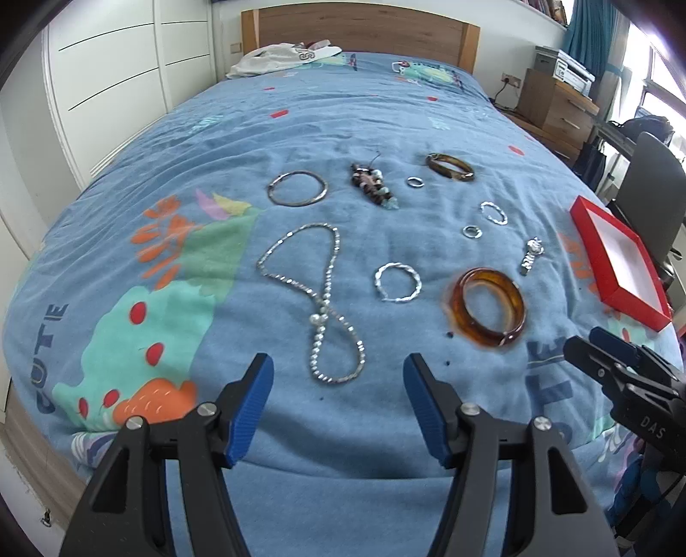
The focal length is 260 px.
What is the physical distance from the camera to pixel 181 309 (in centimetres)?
19.7

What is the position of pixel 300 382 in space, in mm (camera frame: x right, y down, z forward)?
(-26, 63, 168)

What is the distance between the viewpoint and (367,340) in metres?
0.189

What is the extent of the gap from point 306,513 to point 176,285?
21.4cm

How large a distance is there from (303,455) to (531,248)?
1.009 feet

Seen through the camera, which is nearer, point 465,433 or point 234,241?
point 465,433

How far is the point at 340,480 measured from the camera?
0.426 ft

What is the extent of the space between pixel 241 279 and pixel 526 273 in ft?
0.925

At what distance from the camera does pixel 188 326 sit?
18.8 centimetres

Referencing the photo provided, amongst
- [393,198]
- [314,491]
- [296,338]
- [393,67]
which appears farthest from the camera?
[393,67]

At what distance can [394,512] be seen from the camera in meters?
0.116

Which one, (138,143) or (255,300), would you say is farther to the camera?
(138,143)

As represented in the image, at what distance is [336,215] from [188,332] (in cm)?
18.1

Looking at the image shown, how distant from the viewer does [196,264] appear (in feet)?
0.739

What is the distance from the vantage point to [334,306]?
0.206 m

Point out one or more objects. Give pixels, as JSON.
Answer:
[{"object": "dark chair", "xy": [651, 184]}, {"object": "thin silver bangle", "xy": [297, 194]}, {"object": "silver bead necklace", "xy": [319, 295]}, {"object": "wooden dresser", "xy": [557, 107]}, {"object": "twisted silver bracelet", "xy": [397, 282]}]

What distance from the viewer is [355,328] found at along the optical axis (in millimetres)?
195

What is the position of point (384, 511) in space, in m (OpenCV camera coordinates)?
(0.027, 0.136, 0.116)
